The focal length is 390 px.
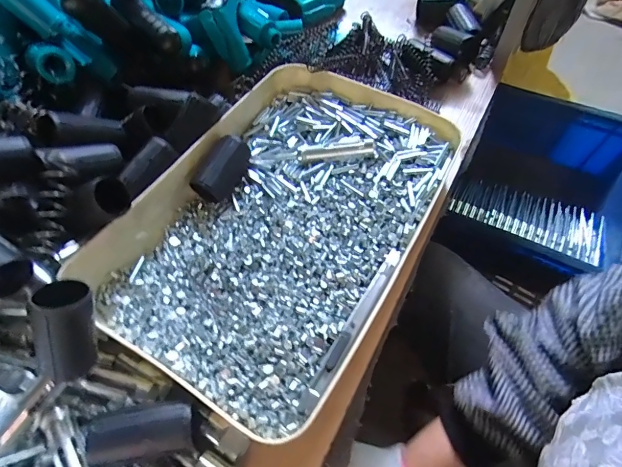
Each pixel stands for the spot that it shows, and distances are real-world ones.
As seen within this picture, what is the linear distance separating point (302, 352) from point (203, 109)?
0.772 feet

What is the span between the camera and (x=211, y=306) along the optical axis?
0.317 meters

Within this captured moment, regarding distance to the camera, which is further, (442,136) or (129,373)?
(442,136)

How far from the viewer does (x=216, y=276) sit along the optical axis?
341 mm

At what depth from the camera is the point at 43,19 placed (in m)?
0.394

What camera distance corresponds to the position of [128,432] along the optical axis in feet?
0.805

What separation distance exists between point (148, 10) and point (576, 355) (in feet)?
1.765

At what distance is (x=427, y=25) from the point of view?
541 mm

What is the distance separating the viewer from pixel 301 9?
544 millimetres

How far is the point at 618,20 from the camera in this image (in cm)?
146.3

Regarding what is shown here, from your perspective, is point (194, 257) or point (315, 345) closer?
point (315, 345)

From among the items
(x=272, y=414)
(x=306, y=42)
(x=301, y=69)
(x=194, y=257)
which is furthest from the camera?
(x=306, y=42)

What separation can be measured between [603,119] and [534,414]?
55.6cm

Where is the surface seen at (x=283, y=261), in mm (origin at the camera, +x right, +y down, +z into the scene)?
(-23, 23, 331)

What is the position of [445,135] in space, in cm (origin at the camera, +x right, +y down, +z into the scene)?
(13.4, -9.7, 38.5)

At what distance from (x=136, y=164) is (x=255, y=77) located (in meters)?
0.193

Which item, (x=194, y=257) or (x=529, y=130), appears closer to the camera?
(x=194, y=257)

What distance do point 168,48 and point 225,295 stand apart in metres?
0.278

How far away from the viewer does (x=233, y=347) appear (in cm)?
28.3

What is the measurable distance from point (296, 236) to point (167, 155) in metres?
0.134

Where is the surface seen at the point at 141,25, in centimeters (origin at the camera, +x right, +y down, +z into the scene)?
(-18.2, -22.4, 42.9)

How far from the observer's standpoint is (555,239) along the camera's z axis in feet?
1.972

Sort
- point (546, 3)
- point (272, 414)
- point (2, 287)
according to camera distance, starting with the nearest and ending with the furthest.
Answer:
point (272, 414) < point (2, 287) < point (546, 3)
